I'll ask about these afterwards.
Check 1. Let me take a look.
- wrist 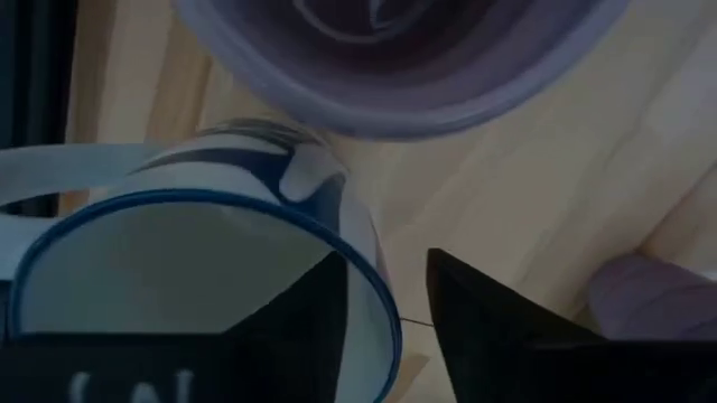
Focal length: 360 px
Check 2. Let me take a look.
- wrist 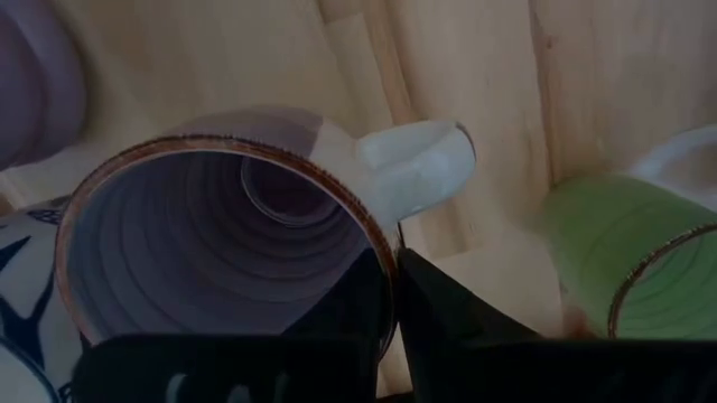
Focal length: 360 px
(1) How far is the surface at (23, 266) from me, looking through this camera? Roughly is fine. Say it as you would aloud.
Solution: thirteen centimetres
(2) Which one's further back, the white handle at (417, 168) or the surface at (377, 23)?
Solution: the surface at (377, 23)
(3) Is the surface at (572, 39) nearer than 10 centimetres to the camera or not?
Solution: nope
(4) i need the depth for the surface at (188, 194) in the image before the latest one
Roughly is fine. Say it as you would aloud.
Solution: eight centimetres
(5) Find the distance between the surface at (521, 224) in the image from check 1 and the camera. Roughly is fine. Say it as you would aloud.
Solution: twenty-four centimetres
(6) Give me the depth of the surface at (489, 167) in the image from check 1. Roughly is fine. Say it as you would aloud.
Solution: twenty-two centimetres
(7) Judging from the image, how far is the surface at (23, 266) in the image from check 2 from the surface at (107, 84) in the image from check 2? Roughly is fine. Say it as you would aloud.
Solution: thirteen centimetres
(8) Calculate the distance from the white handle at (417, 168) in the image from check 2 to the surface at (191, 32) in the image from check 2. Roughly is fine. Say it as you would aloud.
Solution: seventeen centimetres
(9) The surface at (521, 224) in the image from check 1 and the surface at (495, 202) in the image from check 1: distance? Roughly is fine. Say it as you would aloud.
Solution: three centimetres
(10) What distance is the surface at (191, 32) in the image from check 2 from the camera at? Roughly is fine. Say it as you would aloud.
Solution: twenty centimetres
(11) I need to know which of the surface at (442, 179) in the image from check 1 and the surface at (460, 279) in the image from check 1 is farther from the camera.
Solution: the surface at (442, 179) in the image from check 1
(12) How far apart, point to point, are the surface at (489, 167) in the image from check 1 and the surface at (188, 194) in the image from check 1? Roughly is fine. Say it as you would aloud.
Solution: eighteen centimetres
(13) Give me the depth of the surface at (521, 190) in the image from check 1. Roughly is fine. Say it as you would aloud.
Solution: twenty-three centimetres
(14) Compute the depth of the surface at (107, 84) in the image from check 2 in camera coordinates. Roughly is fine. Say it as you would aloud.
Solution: twenty-one centimetres
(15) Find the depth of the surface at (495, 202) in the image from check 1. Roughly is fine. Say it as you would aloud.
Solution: twenty-three centimetres
